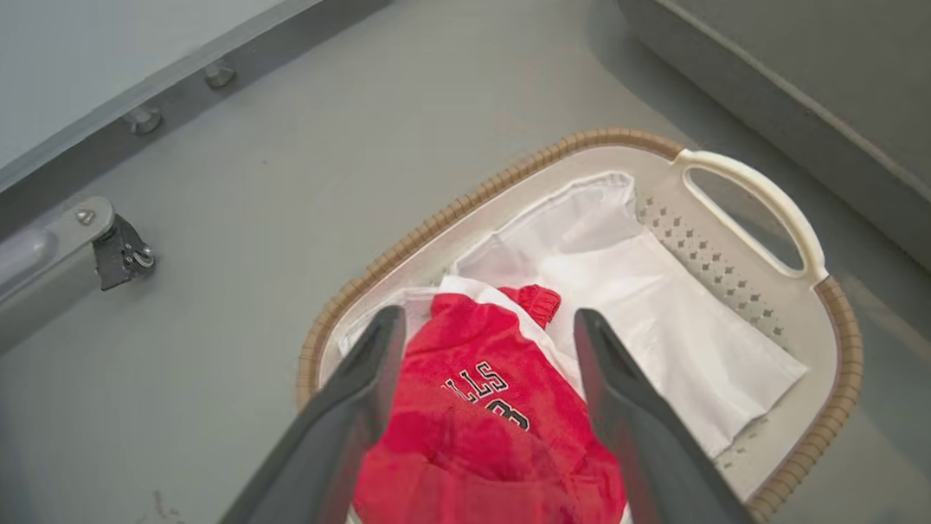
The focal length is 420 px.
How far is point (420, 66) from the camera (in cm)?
52.1
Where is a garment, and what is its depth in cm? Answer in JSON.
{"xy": [574, 245], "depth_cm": 35.0}
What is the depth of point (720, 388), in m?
0.28
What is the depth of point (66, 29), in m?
0.36
